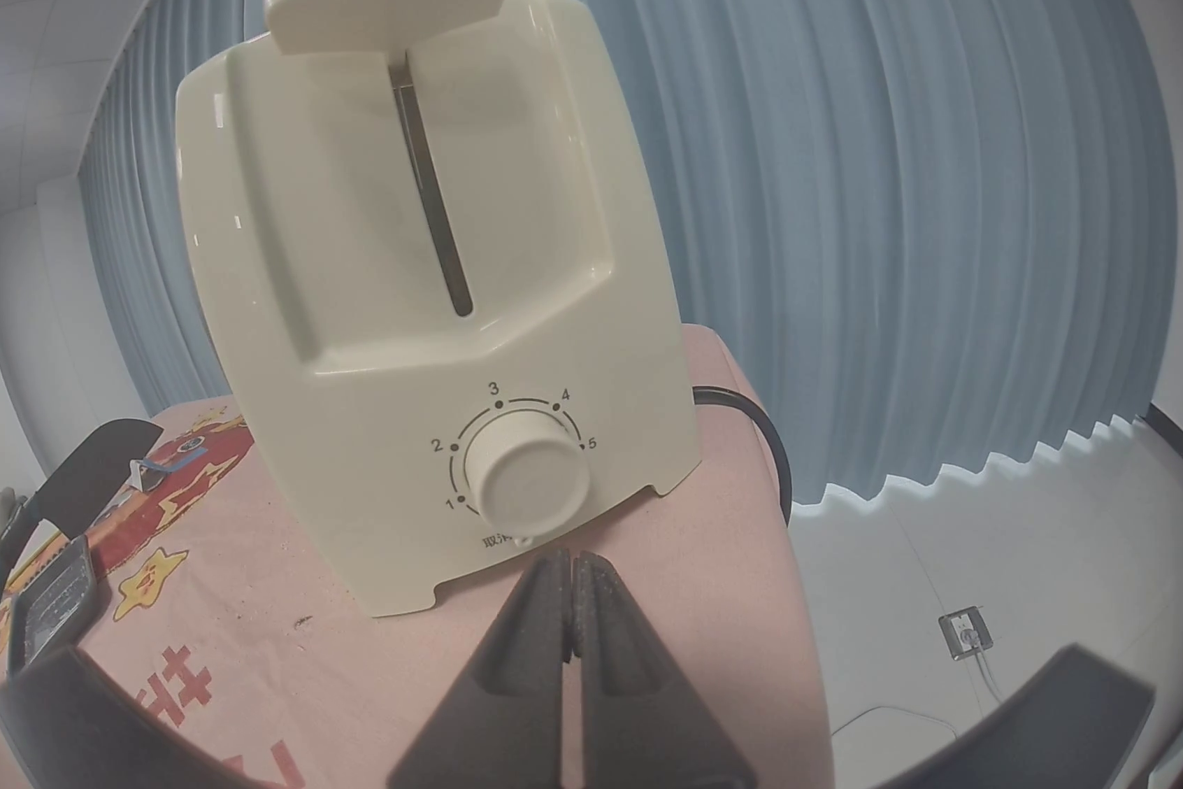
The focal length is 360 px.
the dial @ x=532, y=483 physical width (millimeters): 28
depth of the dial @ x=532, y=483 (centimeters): 8
